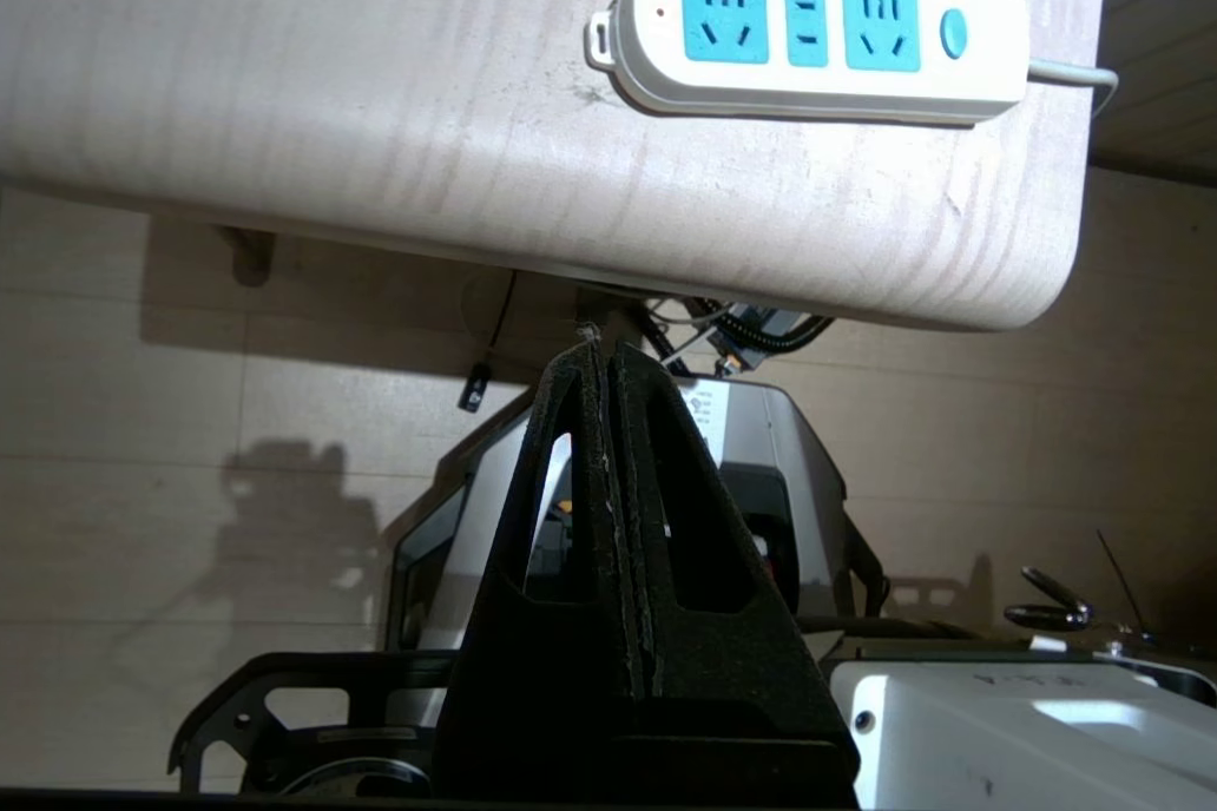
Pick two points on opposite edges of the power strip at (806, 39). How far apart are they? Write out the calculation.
Real size ≈ 18.0 cm
Endpoints: (586, 31), (1028, 48)
Apparent size = √((1028 − 586)² + (48 − 31)²) = 442 px
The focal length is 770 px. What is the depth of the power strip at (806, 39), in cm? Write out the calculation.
Distance from the camera = focal length × real size / apparent size = 770 × 18.0 / 442 = 31.4 cm
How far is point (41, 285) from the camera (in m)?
0.983
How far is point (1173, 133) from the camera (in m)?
1.133
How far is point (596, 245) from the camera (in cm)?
31.8
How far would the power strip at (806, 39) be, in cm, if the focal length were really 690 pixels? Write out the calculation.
Distance from the camera = focal length × real size / apparent size = 690 × 18.0 / 442 = 28.1 cm
